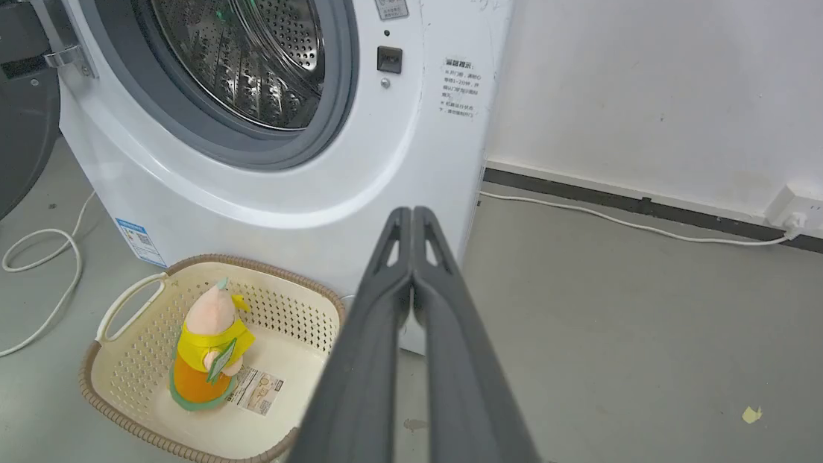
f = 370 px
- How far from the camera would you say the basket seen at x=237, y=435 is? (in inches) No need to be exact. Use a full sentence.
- Measured from the camera, the basket seen at x=237, y=435 is 20 in away.
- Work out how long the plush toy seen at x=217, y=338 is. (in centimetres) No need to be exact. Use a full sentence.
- In the real world, the longest dimension of the plush toy seen at x=217, y=338 is about 16 cm.
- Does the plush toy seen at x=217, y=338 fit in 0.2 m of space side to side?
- Yes
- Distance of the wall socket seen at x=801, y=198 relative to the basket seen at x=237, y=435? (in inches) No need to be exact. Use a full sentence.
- Measured point to point, the basket seen at x=237, y=435 and the wall socket seen at x=801, y=198 are 45 in apart.
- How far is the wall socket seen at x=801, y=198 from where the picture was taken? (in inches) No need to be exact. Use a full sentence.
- In camera coordinates, the wall socket seen at x=801, y=198 has a depth of 29 in.
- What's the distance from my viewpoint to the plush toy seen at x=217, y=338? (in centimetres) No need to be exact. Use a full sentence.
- The camera sees the plush toy seen at x=217, y=338 at a depth of 47 cm.
